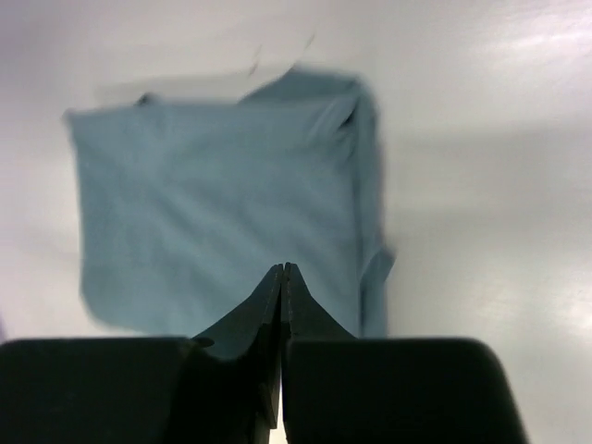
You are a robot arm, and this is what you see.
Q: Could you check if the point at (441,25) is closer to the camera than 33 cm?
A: yes
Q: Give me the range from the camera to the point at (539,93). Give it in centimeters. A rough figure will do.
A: 17 cm, roughly.
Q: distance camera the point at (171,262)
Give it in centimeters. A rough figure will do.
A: Depth: 33 cm.
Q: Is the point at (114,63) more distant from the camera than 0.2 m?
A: yes
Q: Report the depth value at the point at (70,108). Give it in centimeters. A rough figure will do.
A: Roughly 36 cm from the viewpoint.
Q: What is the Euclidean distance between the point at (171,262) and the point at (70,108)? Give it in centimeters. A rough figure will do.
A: Around 19 cm.
